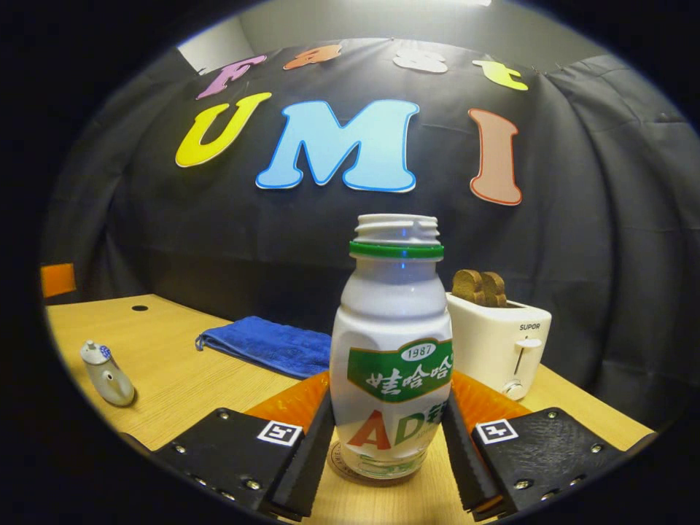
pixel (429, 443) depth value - 8.9 centimetres
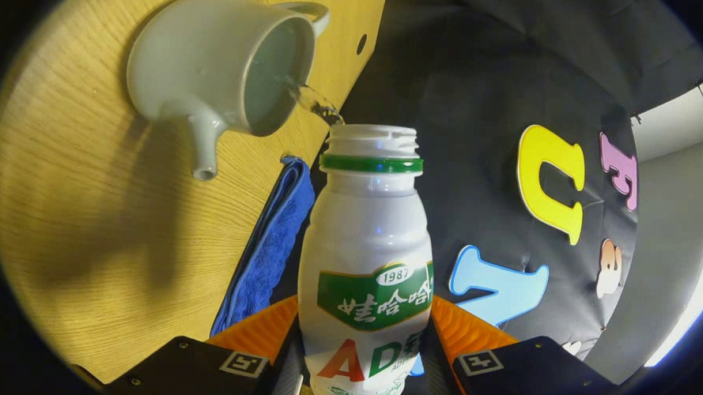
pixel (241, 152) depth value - 19.7 centimetres
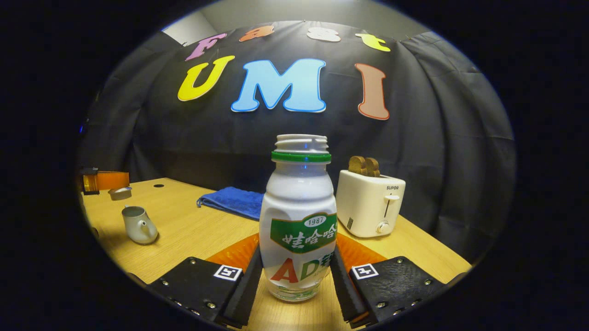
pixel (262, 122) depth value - 46.8 centimetres
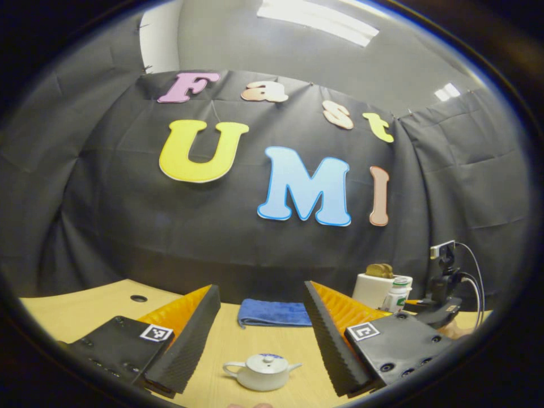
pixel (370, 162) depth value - 72.9 centimetres
